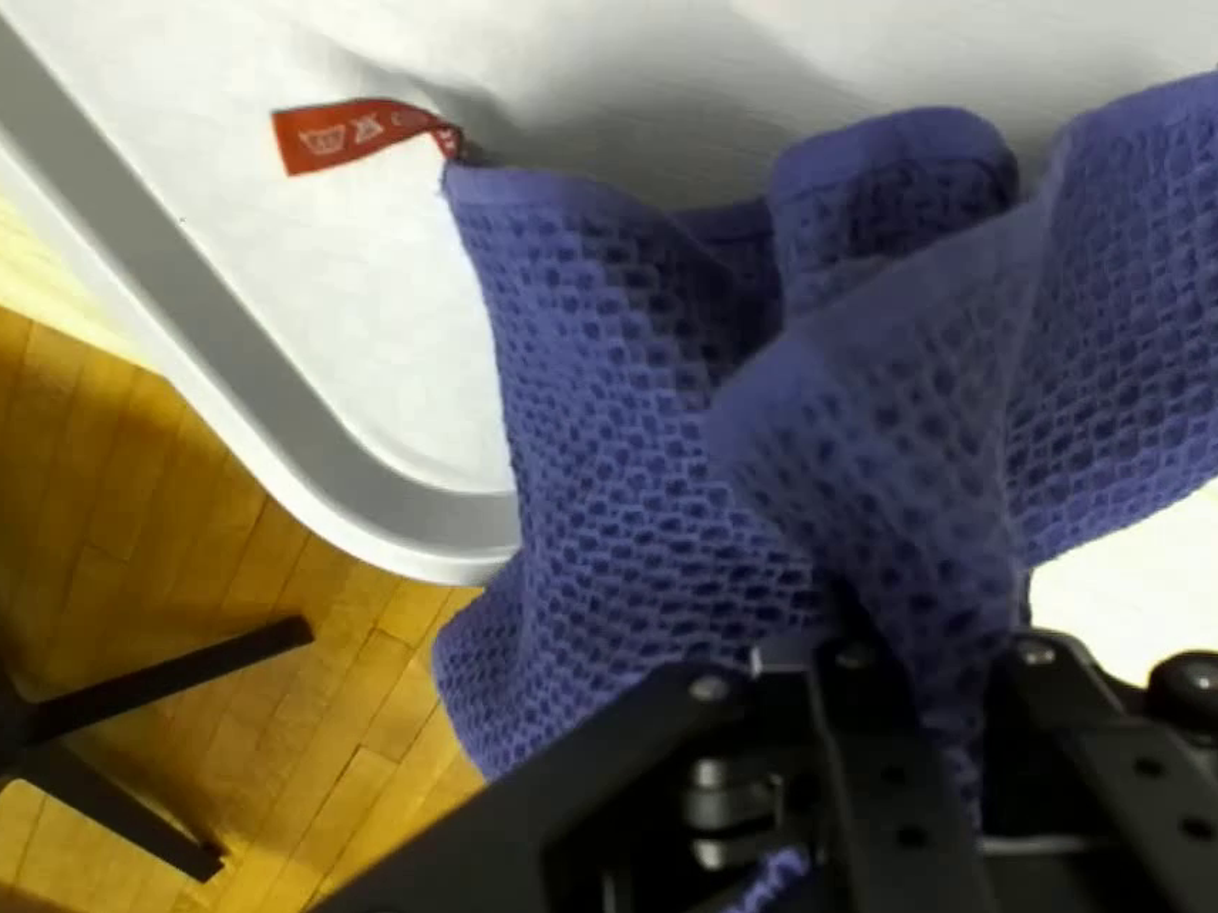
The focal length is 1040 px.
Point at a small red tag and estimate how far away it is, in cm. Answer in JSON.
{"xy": [336, 132], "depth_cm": 22.8}
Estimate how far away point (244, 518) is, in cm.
122.0
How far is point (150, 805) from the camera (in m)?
1.515
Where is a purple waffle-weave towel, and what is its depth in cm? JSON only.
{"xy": [880, 378], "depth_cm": 13.5}
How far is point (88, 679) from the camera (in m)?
1.388
